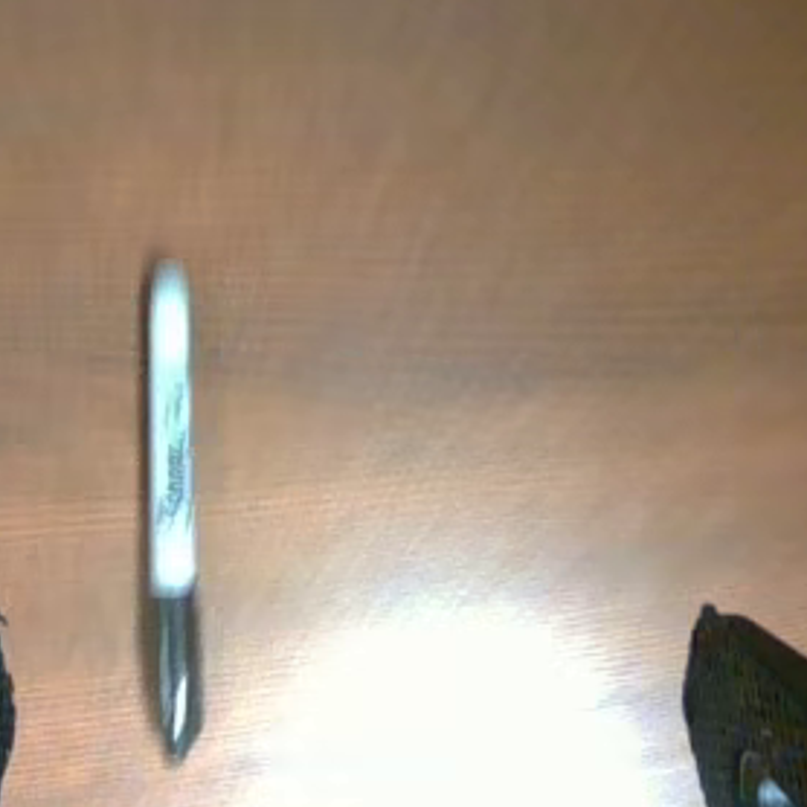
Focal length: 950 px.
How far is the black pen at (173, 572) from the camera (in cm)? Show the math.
Real size ≈ 14.0 cm
Endpoints: (164, 262), (179, 758)
Size in pixels = √((179 - 164)² + (758 - 262)²) = 496 px
Distance from the camera = focal length × real size / size in pixels = 950 × 14.0 / 496 = 26.8 cm
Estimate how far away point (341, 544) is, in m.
0.280
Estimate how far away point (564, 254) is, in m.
0.298
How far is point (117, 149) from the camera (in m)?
0.267
